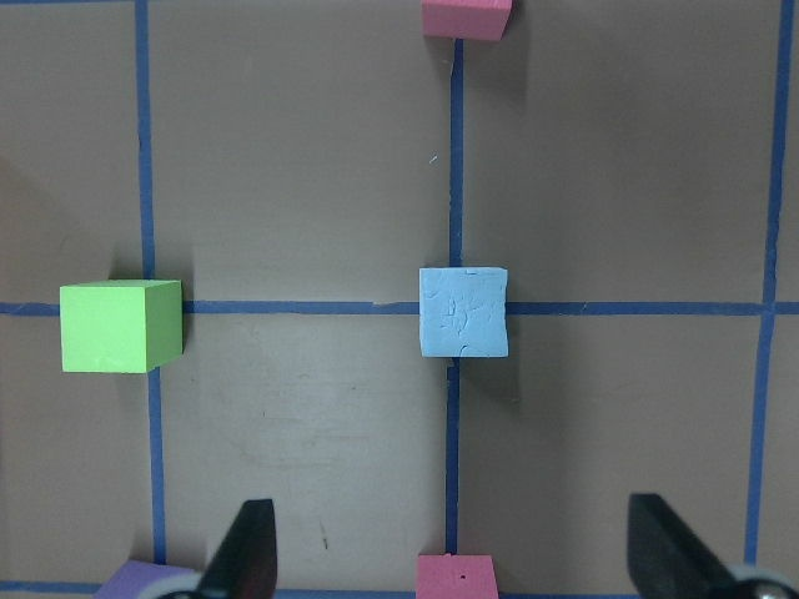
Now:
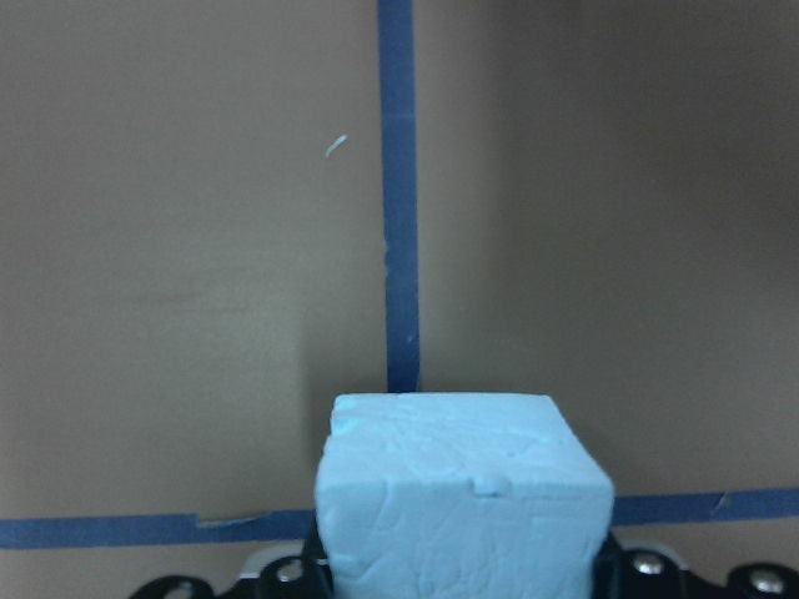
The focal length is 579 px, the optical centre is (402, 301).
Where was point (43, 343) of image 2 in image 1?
[319, 232]
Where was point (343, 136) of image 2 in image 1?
[435, 156]
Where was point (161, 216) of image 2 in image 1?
[367, 185]
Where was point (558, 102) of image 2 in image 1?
[517, 145]
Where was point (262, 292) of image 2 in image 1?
[402, 215]
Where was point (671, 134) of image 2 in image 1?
[561, 157]
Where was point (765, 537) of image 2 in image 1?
[604, 323]
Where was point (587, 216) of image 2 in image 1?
[528, 188]
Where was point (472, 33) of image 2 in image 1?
[485, 119]
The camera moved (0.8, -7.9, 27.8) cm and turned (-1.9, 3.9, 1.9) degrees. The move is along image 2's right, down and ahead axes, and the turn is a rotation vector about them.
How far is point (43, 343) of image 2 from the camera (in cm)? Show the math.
In image 1: (319, 232)
Lens distortion: small
With the camera's turn undone = (319, 232) rotated by (1.9, -3.9, -1.9) degrees = (275, 215)
Shift in x = 275 - 43 = 232 px
Pixels from centre = 275 - 402 = -127 px
Depth = (focal length * move right - pixels from centre * move ahead) / shift = (579 * 0.8 - (-127) * 27.8) / 232 = (463.2 - (-3530.6)) / 232 = 3993.8 / 232 = 17.2 cm
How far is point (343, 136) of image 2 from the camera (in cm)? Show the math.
In image 1: (435, 156)
Lens distortion: small
With the camera's turn undone = (435, 156) rotated by (1.9, -3.9, -1.9) degrees = (390, 135)
Shift in x = 390 - 343 = 47 px
Pixels from centre = 390 - 402 = -12 px
Depth = (focal length * move right - pixels from centre * move ahead) / shift = (579 * 0.8 - (-12) * 27.8) / 47 = (463.2 - (-333.6)) / 47 = 796.8 / 47 = 17.0 cm
